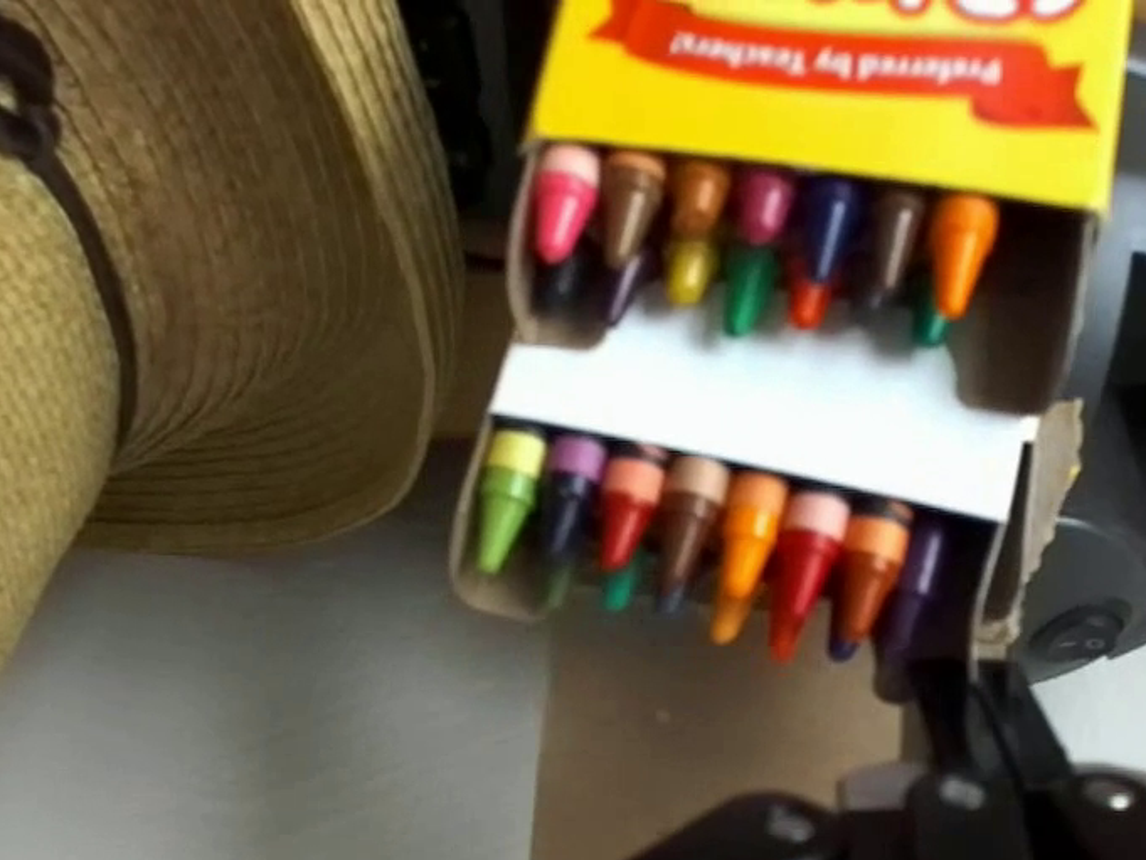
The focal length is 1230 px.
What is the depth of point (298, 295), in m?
0.254
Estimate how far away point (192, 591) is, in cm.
35.3
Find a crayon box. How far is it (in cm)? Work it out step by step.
Pixel: (936, 98)
Opposite edges: (506, 270), (1073, 339)
Size in the image = √((1073 - 506)² + (339 - 270)²) = 571 px
True size ≈ 7.0 cm
Depth = focal length · true size / size in the image = 1230 · 7.0 / 571 = 15.1 cm
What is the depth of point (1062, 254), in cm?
15.1
